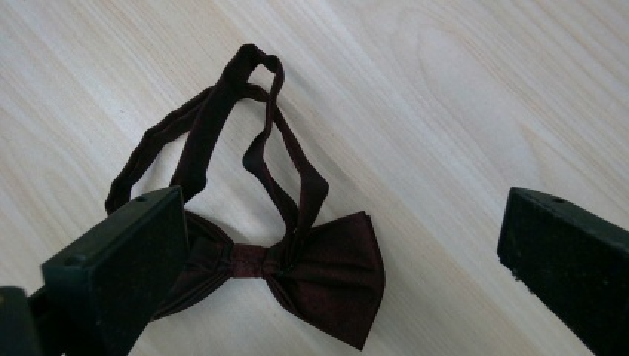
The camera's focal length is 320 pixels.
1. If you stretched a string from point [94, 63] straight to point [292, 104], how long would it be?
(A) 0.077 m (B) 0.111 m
B
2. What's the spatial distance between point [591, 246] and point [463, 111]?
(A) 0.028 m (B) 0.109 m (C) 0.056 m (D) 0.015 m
B
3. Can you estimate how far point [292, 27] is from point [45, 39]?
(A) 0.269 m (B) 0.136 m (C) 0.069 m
B
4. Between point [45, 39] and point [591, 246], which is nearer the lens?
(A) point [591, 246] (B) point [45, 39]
A
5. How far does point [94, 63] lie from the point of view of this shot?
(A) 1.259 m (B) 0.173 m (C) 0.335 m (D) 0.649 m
B
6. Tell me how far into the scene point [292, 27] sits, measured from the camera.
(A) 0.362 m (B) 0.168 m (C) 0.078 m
B
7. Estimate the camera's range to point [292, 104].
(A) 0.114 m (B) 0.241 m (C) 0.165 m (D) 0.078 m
C
